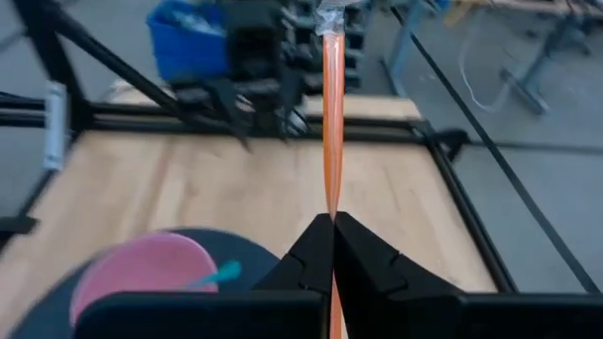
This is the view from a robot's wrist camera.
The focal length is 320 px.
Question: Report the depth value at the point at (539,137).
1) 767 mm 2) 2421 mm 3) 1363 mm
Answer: 2) 2421 mm

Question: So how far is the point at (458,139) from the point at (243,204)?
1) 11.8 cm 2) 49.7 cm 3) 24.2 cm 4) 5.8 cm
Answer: 2) 49.7 cm

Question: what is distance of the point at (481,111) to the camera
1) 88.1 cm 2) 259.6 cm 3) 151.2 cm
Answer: 2) 259.6 cm

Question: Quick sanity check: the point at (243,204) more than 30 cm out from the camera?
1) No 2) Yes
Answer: 2) Yes

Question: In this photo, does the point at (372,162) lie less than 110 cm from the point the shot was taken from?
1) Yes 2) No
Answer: 1) Yes

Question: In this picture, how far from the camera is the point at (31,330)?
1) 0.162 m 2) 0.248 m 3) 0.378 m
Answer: 3) 0.378 m

